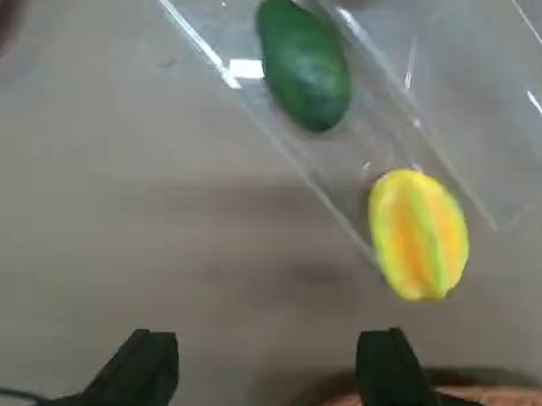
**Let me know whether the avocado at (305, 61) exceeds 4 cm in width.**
yes

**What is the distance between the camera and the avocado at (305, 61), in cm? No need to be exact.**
29 cm.

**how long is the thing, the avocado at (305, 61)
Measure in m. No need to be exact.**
I'd put the avocado at (305, 61) at 0.09 m.

